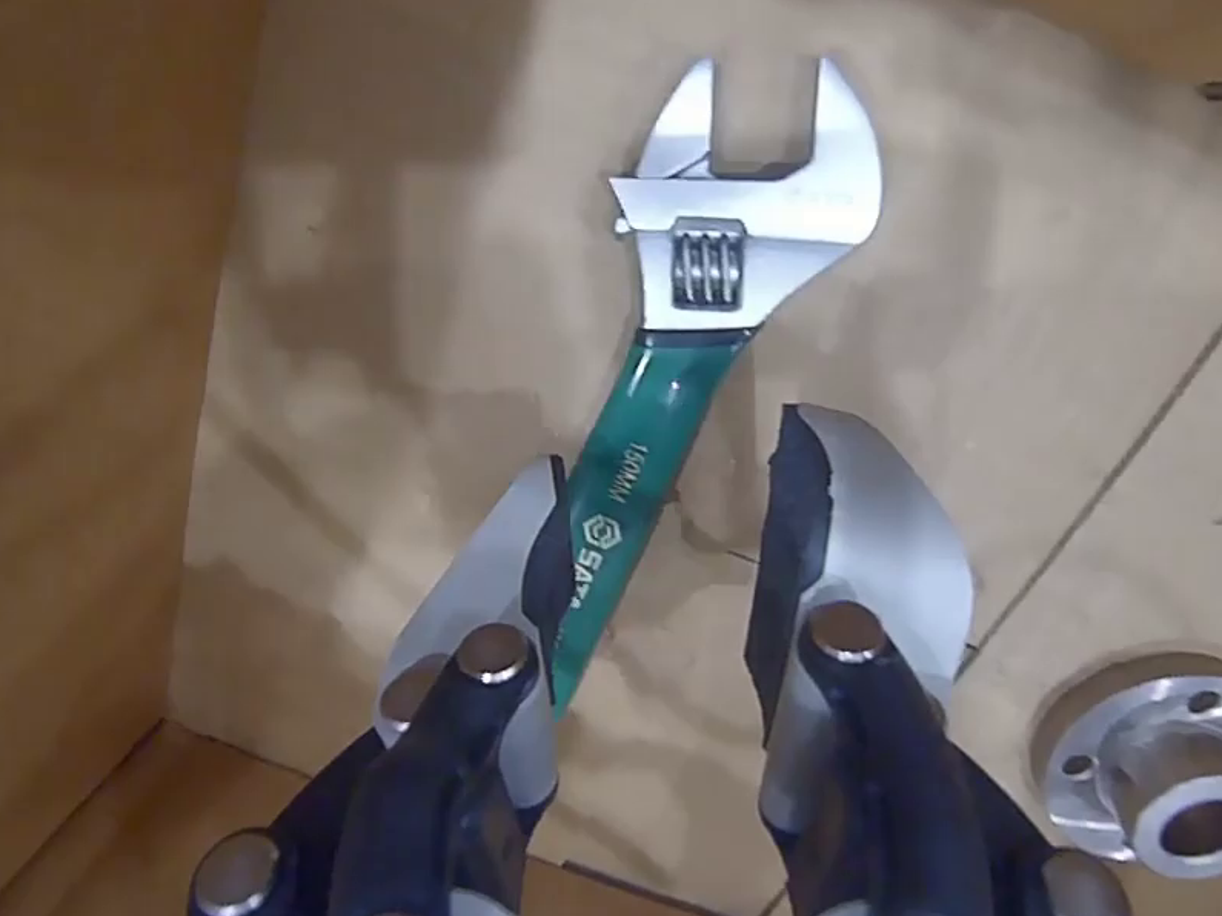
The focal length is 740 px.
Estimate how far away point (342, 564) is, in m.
0.162
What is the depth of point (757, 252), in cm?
12.5
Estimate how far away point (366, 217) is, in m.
0.129
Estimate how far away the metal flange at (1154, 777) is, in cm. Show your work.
True size ≈ 4.7 cm
Opposite edges: (1134, 862), (1186, 652)
Size in pixels = √((1186 − 1134)² + (862 − 652)²) = 216 px
Distance from the camera = focal length × true size ÷ size in pixels = 740 × 4.7 ÷ 216 = 16.1 cm
